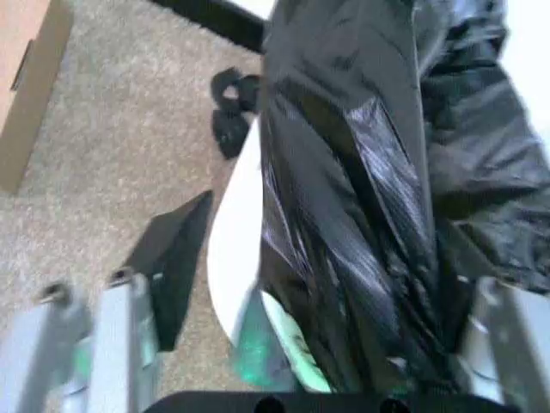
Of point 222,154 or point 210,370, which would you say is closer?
point 210,370

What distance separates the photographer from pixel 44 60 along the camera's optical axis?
311 mm

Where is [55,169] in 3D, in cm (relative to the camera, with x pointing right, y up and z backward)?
(-25.2, 3.2, -31.9)

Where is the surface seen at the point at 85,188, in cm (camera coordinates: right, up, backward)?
(-22.2, 1.7, -32.8)

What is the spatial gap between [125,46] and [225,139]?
170mm

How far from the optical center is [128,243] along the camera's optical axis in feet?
1.10

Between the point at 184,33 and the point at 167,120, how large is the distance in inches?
4.88

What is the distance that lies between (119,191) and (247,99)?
0.22 metres

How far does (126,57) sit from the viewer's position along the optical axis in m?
0.39

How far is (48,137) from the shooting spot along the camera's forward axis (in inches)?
12.77

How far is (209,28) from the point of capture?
45.7cm

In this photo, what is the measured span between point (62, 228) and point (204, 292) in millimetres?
168

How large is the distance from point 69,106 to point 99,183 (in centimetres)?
8.4

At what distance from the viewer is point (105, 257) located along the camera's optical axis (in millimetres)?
319

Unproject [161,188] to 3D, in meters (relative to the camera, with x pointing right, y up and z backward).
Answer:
(-0.147, 0.019, -0.367)

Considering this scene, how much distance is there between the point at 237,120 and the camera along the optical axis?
442 millimetres

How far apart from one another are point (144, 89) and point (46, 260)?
201 millimetres

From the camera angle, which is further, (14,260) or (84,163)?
(84,163)

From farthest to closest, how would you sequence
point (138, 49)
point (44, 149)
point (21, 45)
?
point (138, 49) > point (44, 149) > point (21, 45)

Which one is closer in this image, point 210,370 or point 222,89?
point 210,370

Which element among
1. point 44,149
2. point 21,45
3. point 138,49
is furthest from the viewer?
point 138,49

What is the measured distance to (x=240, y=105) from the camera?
0.45 metres

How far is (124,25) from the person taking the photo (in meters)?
0.40
